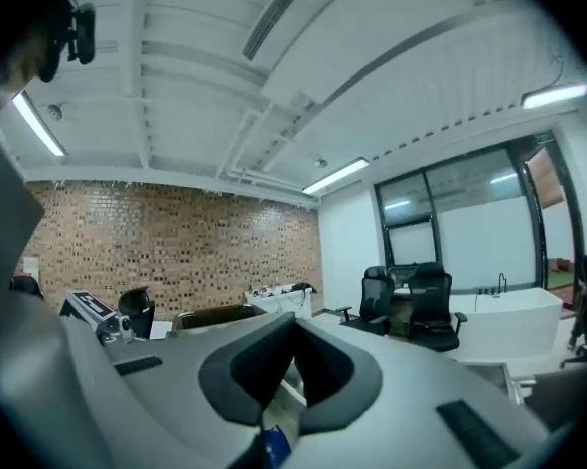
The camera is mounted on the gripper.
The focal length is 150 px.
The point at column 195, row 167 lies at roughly 212.7 centimeters from the camera.
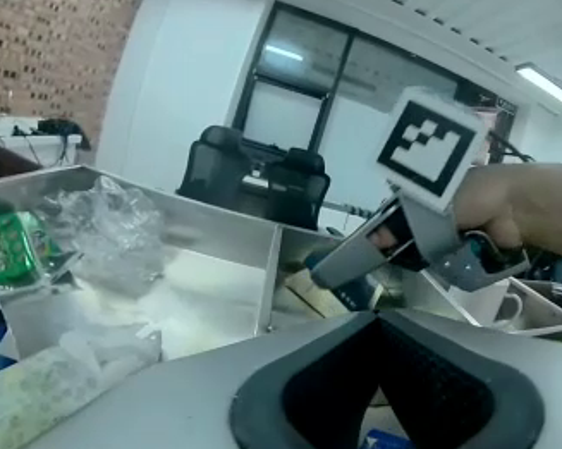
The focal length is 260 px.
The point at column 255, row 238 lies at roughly 39.0 centimeters from the camera.
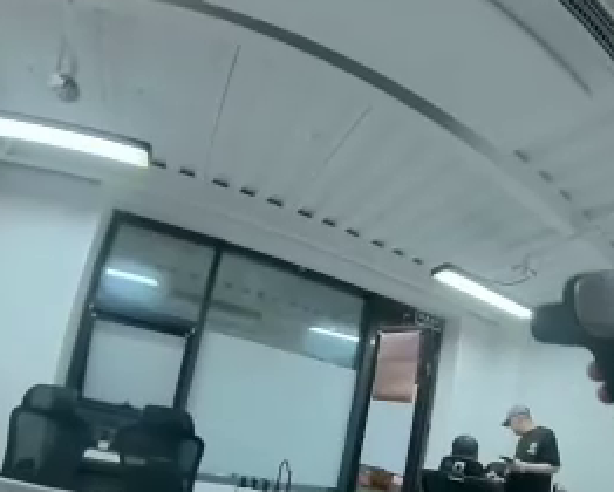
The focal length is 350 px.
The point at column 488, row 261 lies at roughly 305.5 centimeters from the camera.
